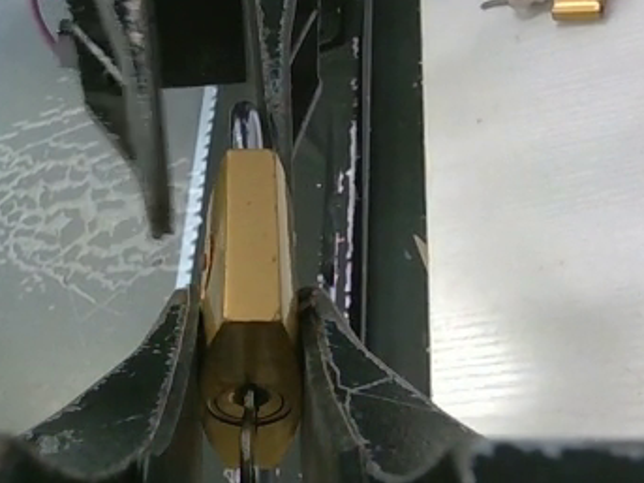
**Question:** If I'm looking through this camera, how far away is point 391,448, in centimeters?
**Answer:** 7.3 centimeters or so.

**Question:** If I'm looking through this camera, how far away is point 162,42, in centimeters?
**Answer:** 21.4 centimeters or so.

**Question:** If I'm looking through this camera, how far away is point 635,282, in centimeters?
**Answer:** 34.9 centimeters or so.

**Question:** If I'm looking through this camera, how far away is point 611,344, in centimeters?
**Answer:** 34.3 centimeters or so.

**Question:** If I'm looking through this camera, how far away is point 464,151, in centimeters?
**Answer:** 42.3 centimeters or so.

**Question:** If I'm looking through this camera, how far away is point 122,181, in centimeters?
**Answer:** 55.1 centimeters or so.

